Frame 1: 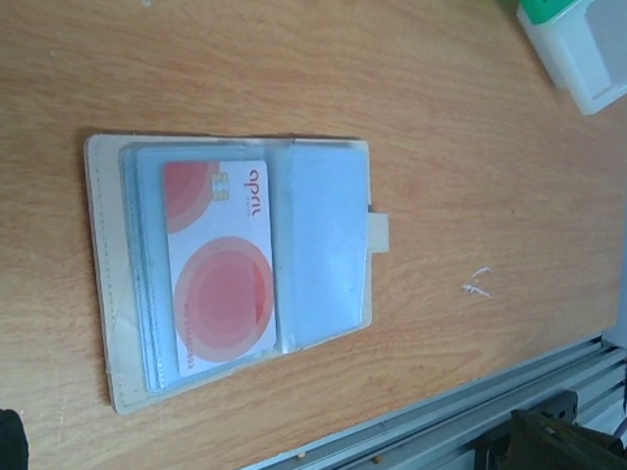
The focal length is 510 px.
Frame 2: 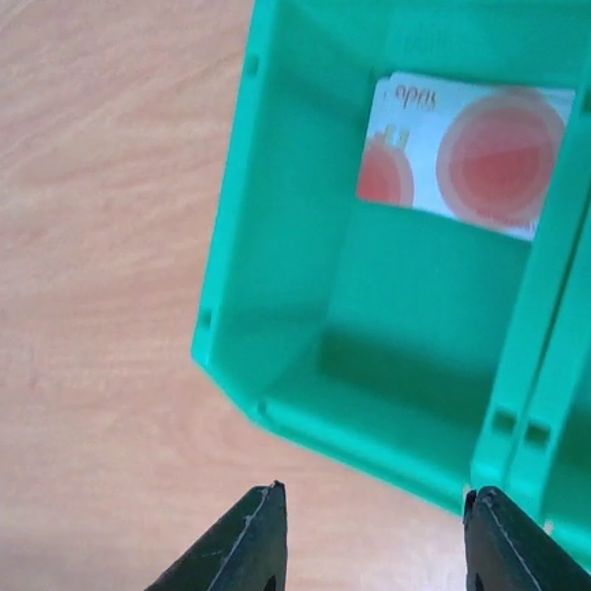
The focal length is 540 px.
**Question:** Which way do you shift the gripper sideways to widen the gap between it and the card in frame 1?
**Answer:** Right.

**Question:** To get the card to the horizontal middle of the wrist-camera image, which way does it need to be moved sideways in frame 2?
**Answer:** Left.

